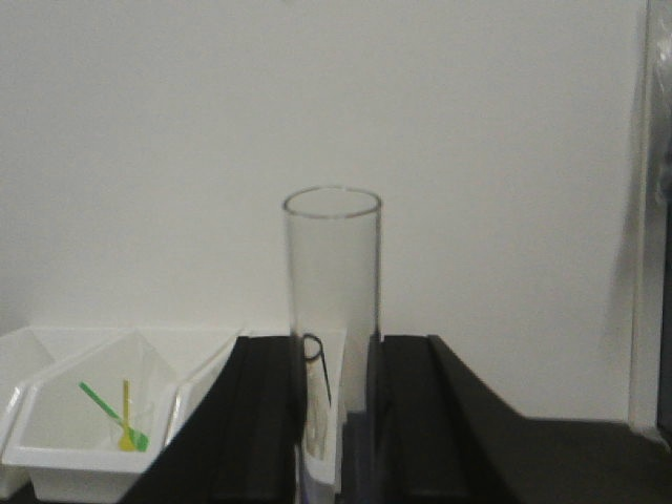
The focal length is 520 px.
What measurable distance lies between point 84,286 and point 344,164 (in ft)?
1.282

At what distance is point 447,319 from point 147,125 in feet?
1.471

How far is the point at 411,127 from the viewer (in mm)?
610

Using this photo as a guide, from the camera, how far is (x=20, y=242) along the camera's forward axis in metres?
0.714

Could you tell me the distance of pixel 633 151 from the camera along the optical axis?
57.4cm

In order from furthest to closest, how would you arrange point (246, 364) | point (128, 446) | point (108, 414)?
point (108, 414) > point (128, 446) > point (246, 364)

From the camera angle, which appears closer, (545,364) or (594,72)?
(594,72)

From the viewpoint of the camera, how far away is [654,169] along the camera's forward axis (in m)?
0.556

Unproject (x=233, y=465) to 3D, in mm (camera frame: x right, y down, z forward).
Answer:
(-14, 32, 74)

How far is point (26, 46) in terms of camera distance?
2.221 ft

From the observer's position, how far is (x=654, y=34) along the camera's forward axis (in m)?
0.546

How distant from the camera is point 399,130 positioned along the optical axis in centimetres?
61.3

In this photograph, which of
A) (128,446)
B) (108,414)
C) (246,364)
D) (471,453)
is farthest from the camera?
(108,414)

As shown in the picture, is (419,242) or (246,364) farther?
(419,242)

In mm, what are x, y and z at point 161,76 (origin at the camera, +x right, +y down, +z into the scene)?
(-214, -201, 652)

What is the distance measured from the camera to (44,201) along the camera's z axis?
0.700 metres

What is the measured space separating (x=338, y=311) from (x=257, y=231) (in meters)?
0.559

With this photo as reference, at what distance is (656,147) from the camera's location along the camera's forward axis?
552 millimetres

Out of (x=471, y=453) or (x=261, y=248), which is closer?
(x=471, y=453)

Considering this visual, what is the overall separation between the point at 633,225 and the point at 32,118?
752 mm

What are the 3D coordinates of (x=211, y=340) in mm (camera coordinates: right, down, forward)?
(-157, 135, 675)

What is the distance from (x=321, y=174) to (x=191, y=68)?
0.209 meters

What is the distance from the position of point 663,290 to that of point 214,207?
52.9 centimetres
